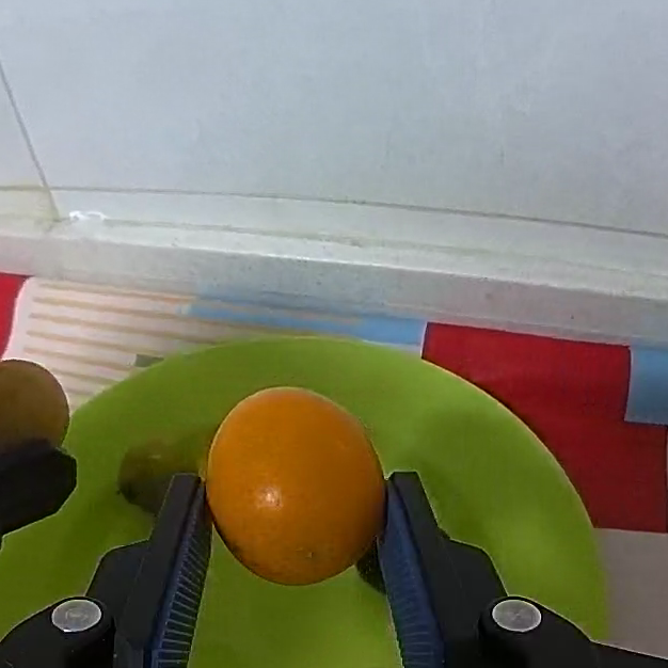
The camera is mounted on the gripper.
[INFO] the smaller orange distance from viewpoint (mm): 106
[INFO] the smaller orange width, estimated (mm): 30
